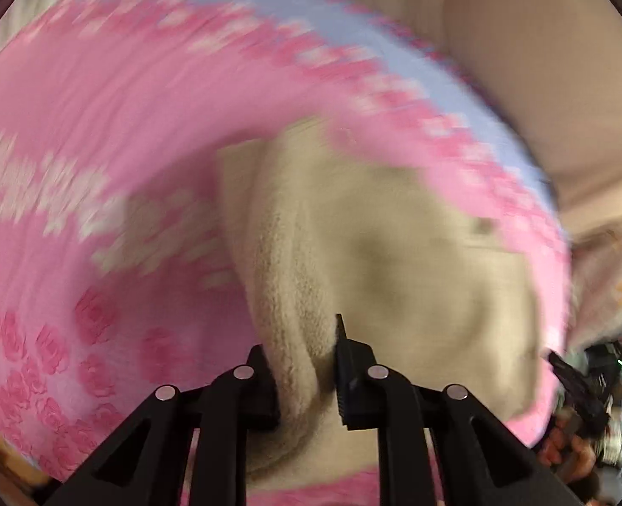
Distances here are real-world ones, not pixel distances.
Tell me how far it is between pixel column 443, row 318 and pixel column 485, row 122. around 45.7cm
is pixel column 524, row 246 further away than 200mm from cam yes
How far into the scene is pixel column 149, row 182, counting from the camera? around 16.3cm
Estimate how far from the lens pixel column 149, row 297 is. around 15.1cm
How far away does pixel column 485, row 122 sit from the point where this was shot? around 40.4cm
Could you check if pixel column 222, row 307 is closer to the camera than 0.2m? yes
